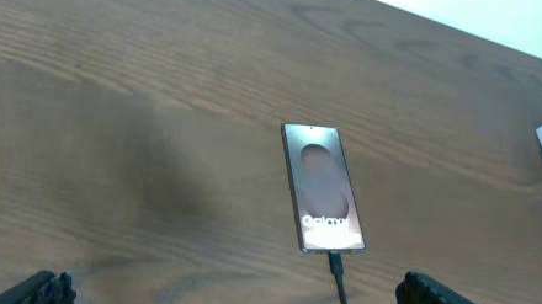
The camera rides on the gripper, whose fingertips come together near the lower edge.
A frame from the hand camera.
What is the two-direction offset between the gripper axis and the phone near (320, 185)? right: 101 millimeters, then down: 169 millimeters
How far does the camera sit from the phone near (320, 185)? ~475 millimeters
